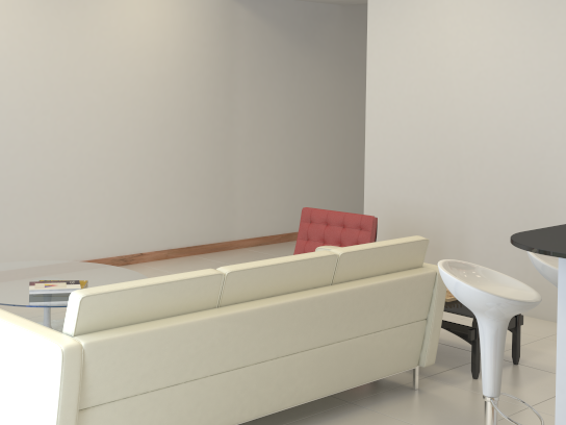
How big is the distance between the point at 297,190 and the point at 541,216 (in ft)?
12.8

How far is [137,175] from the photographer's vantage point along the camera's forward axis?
9091mm

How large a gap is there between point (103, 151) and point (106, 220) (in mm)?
664

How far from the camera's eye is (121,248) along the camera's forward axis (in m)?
9.06

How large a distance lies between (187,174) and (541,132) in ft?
12.5

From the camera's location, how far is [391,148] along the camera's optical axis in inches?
326

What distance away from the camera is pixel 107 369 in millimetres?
3886

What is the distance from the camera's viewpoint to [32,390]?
12.7ft

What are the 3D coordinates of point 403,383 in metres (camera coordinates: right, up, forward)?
(0.72, -1.02, 5.74)

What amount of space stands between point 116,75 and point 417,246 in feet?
14.5

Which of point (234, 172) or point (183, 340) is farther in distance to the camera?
point (234, 172)

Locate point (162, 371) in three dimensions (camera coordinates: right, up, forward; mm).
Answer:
(-524, -684, 4114)

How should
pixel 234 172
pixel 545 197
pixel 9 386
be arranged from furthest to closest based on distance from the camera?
pixel 234 172 > pixel 545 197 > pixel 9 386

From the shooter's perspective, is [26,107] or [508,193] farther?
[26,107]

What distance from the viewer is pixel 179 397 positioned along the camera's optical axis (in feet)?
13.9

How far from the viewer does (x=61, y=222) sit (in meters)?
8.55

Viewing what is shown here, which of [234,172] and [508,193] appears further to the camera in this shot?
[234,172]

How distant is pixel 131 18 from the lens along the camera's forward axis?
8805 millimetres

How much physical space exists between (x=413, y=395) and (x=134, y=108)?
457 centimetres

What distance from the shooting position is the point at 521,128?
289 inches

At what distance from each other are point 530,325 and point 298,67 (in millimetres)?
4474

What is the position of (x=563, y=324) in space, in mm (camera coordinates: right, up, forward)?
(1115, -438, 3786)

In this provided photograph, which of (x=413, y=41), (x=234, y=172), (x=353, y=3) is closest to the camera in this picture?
(x=413, y=41)
